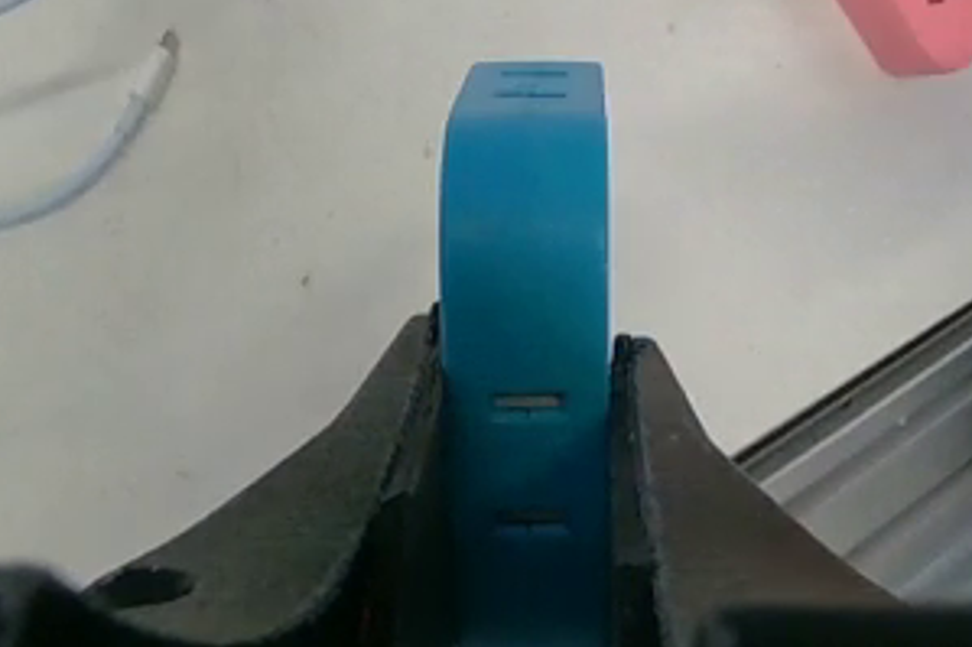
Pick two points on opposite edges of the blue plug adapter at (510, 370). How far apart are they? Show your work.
True span ~ 1.6 cm
Opposite edges: (441, 371), (610, 369)
Apparent span = sqrt((610 - 441)**2 + (371 - 369)**2) = 169 px
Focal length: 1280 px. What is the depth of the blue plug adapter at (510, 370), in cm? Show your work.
Depth = focal length * true span / apparent span = 1280 * 1.6 / 169 = 12.1 cm
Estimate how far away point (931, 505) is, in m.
0.467
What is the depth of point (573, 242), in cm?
12.3
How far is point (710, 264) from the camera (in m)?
0.419
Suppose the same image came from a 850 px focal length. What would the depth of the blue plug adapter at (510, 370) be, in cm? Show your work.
Depth = focal length * true span / apparent span = 850 * 1.6 / 169 = 8.0 cm
